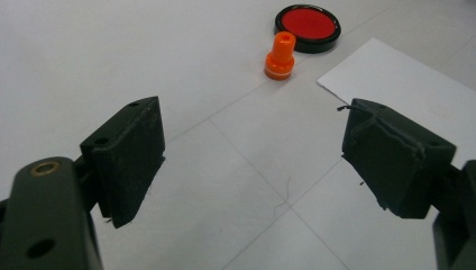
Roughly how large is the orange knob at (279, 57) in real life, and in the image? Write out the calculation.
Real span ≈ 4.0 cm
Opposite edges: (277, 79), (282, 31)
Span in pixels = √((282 - 277)² + (79 - 31)²) = 48 px
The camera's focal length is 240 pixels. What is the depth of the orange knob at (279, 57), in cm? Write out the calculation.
Depth = focal length × real span / span in pixels = 240 × 4.0 / 48 = 20.0 cm
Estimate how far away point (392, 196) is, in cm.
7.9
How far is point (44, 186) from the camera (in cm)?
6.1
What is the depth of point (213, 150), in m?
0.179
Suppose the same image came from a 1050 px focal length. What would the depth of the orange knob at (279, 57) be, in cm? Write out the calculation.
Depth = focal length × real span / span in pixels = 1050 × 4.0 / 48 = 87.5 cm
